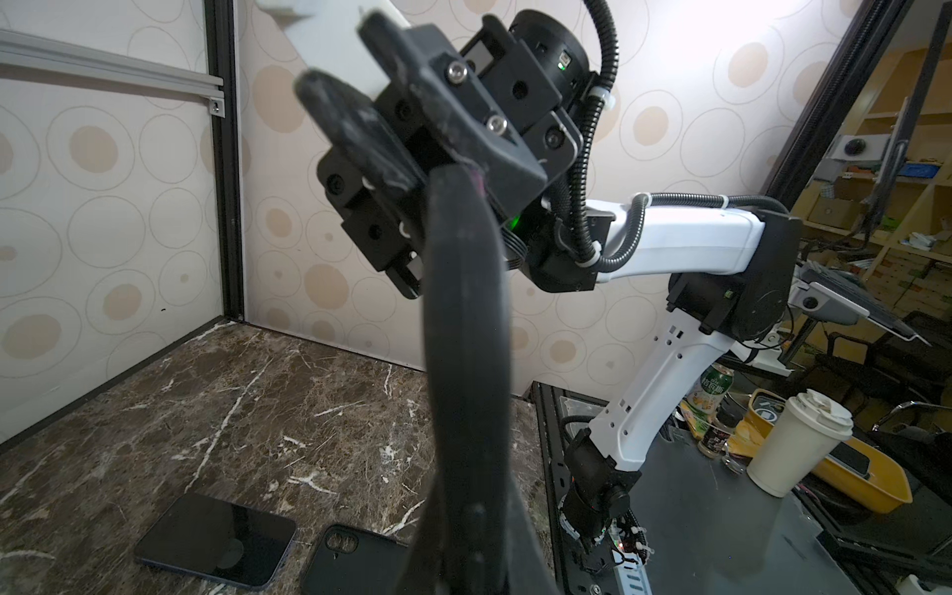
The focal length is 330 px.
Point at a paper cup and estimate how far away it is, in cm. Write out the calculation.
Position in the image: (797, 443)
Edge pixels: (751, 478), (837, 403)
Size in pixels = √((837 − 751)² + (478 − 403)²) = 114 px
True size ≈ 20.5 cm
Depth = focal length × true size ÷ size in pixels = 330 × 20.5 ÷ 114 = 59.3 cm
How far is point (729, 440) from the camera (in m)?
0.767
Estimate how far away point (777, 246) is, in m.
0.305
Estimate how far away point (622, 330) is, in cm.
73.6
